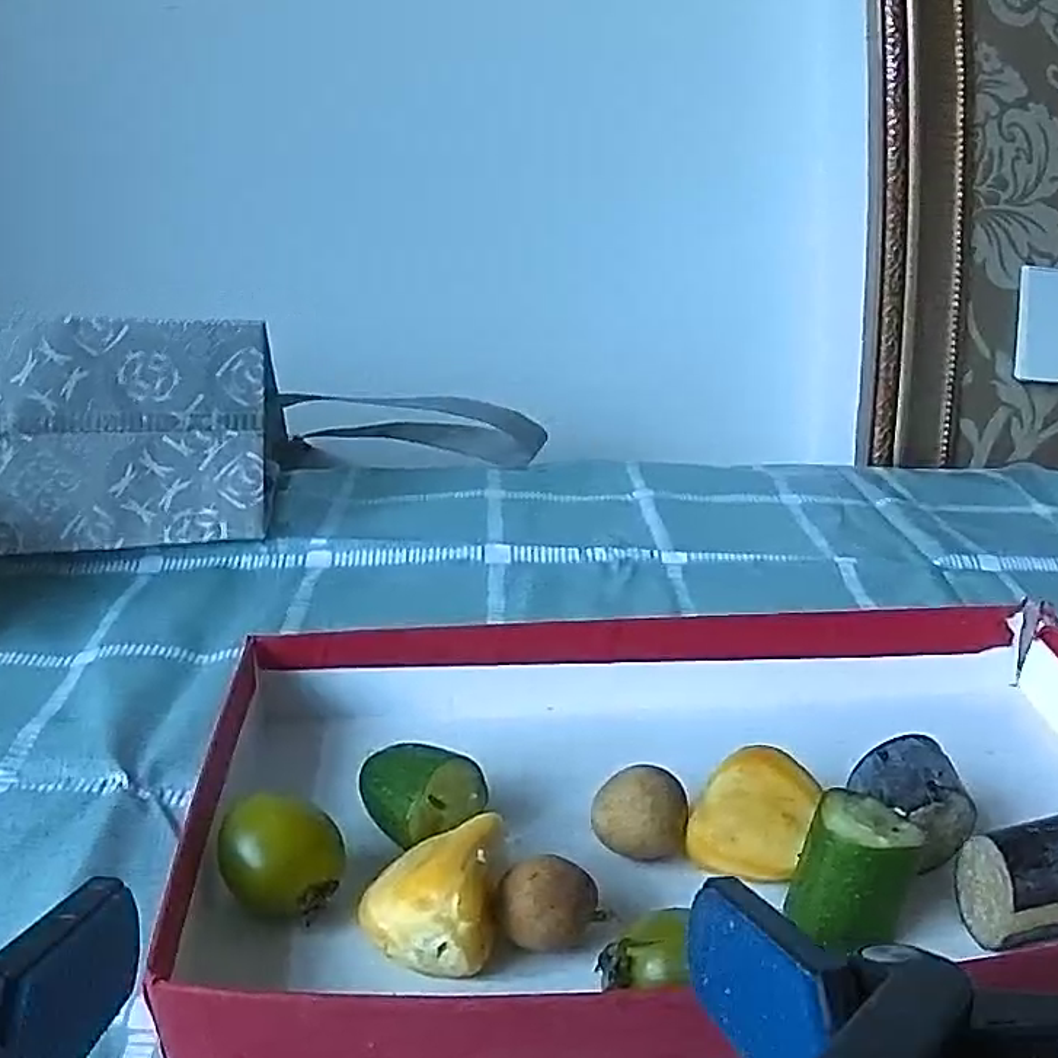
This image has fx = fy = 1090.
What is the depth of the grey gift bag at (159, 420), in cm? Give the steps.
Actual span ≈ 11.7 cm
Edge pixels: (159, 320), (159, 545)
Span in the image = 545 - 320 = 225 px
Distance from the camera = focal length * actual span / span in the image = 1090 * 11.7 / 225 = 56.7 cm
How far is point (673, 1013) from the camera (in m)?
0.230
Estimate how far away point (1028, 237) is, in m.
0.693
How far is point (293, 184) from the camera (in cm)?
77.9
